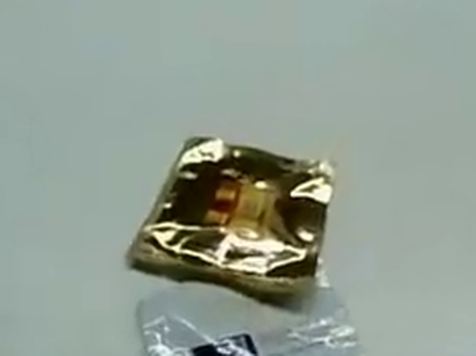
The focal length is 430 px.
A grasp on the small gold foil wrapper requires a jaw opening of about 0.06 m.
The distance between the lens and the small gold foil wrapper is 0.16 m.
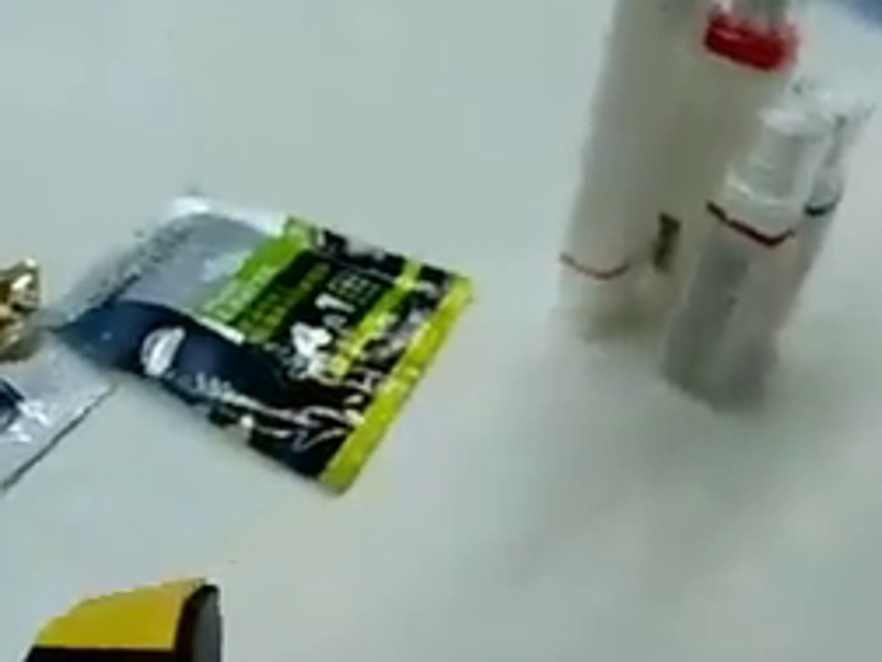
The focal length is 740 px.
A grasp on the bottle at (729, 313) requires a jaw opening of about 0.03 m.
The distance between the lens and the bottle at (729, 313) is 0.26 m.
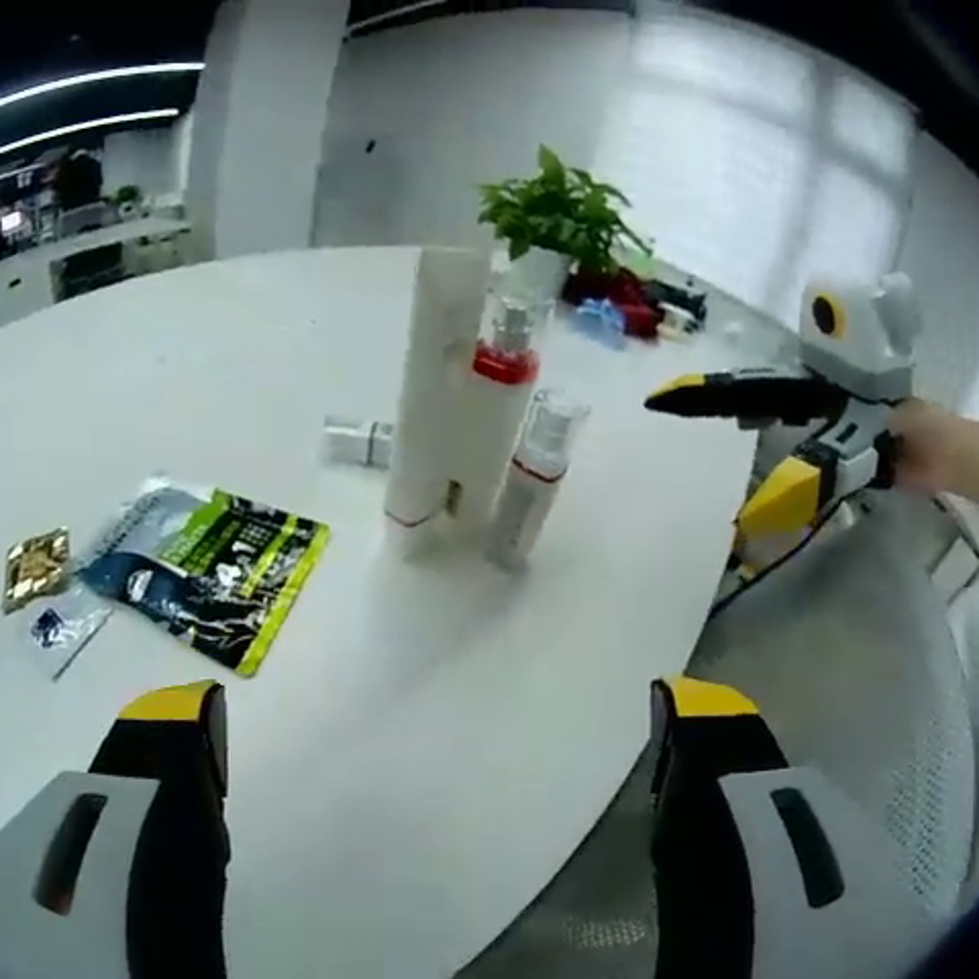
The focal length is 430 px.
A grasp on the tall bottle at (539, 464) requires a jaw opening of about 0.03 m.
The distance between the lens and the green plant at (561, 213) is 0.80 m.
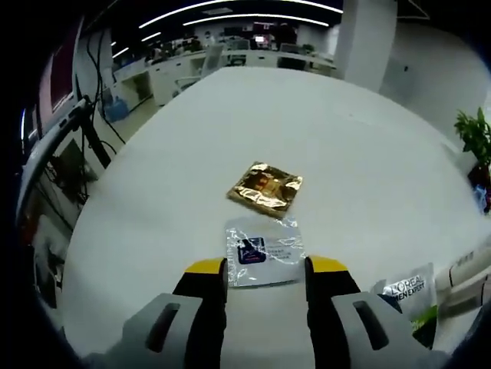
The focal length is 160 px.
The distance between the lens and the small gold foil wrapper is 0.17 m.
